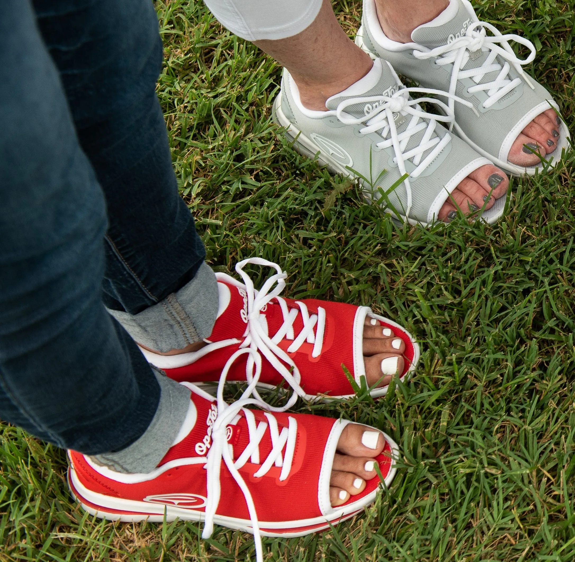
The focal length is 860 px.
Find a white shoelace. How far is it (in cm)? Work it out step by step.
Pixel: (285, 330)
Edge pixels: (258, 257), (294, 402)
Span in pixels = √((294 - 258)² + (402 - 257)²) = 149 px
Real span ≈ 11.9 cm
Distance from the camera = focal length · real span / span in pixels = 860 · 11.9 / 149 = 68.7 cm
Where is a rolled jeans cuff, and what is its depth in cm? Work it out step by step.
Pixel: (176, 315)
Edge pixels: (133, 338), (217, 292)
Span in pixels = √((217 - 133)² + (338 - 292)²) = 96 px
Real span ≈ 6.8 cm
Distance from the camera = focal length · real span / span in pixels = 860 · 6.8 / 96 = 60.9 cm
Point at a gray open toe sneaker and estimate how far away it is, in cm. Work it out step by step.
Pixel: (384, 143)
Edge pixels: (280, 91), (503, 204)
Span in pixels = √((503 - 280)² + (204 - 91)²) = 250 px
Real span ≈ 22.2 cm
Distance from the camera = focal length · real span / span in pixels = 860 · 22.2 / 250 = 76.4 cm
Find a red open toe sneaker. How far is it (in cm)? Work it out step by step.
Pixel: (284, 341)
Edge pixels: (142, 350), (418, 348)
Span in pixels = √((418 - 142)² + (350 - 348)²) = 276 px
Real span ≈ 22.1 cm
Distance from the camera = focal length · real span / span in pixels = 860 · 22.1 / 276 = 68.9 cm
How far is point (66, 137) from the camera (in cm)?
41.4
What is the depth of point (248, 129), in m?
0.859
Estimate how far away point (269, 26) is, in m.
0.652
